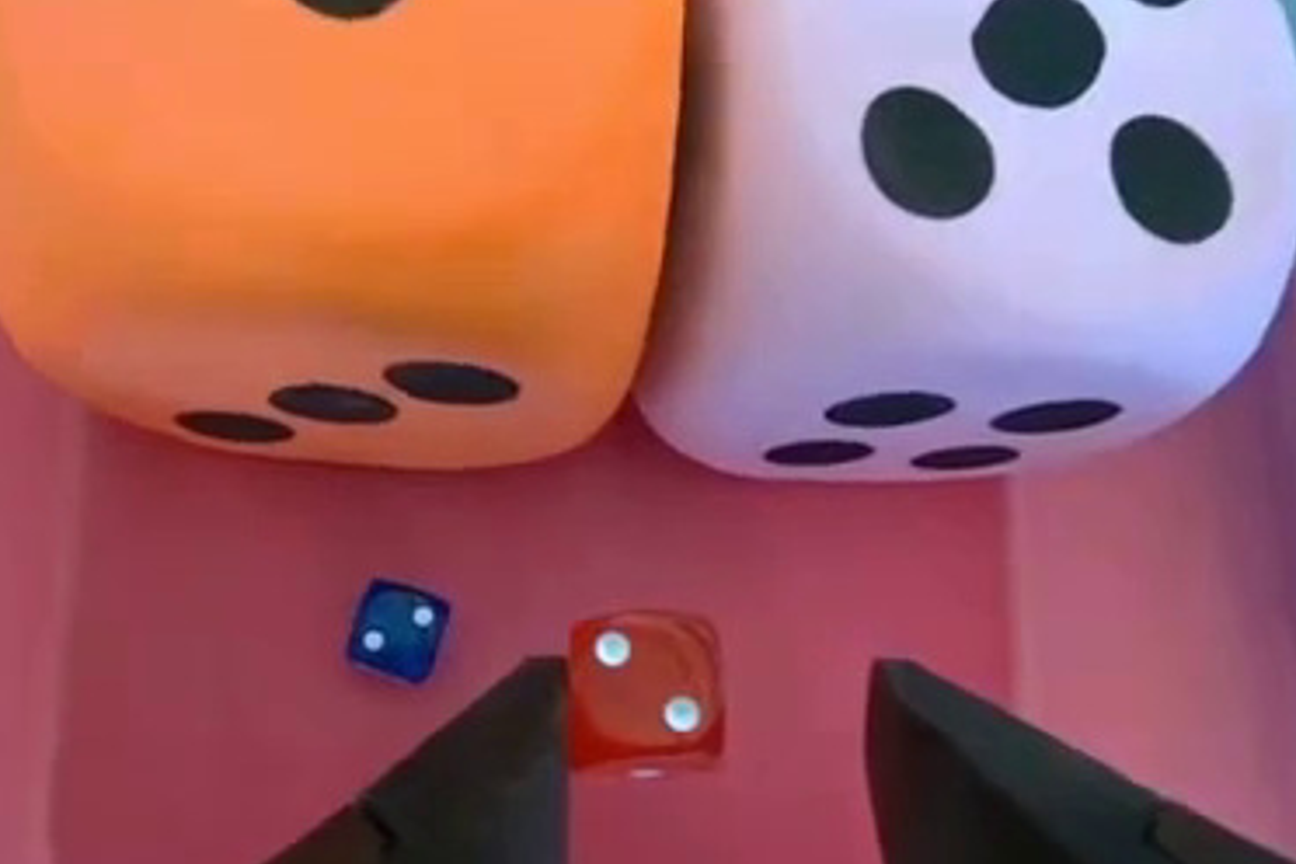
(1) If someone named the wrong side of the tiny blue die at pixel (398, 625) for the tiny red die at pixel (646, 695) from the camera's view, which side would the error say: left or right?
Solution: Left
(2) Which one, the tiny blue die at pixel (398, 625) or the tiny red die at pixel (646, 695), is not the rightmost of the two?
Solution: The tiny blue die
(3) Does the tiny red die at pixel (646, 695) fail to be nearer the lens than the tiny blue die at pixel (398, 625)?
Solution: No
